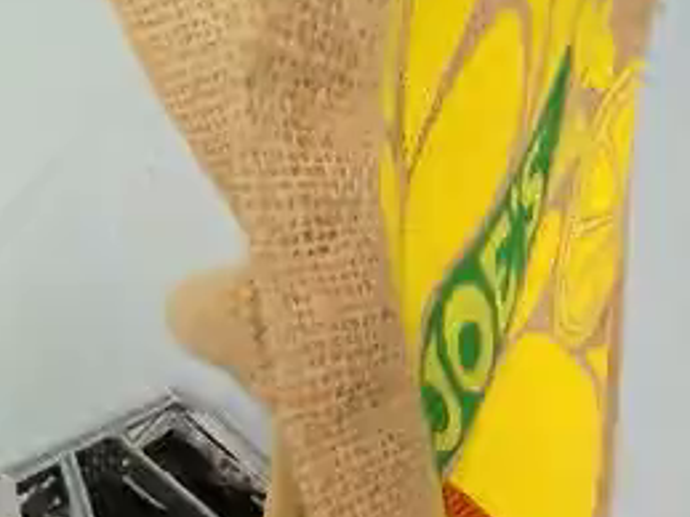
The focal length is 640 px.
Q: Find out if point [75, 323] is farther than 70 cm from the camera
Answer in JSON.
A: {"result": true}
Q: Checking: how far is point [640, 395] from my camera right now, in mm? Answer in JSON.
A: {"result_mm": 983}
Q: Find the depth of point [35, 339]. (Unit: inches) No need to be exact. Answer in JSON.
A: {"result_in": 43}
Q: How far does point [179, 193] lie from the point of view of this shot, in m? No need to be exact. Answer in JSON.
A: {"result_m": 1.09}
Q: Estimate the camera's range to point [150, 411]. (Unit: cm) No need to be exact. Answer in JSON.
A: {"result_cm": 86}
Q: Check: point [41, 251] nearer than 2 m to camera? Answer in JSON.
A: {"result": true}
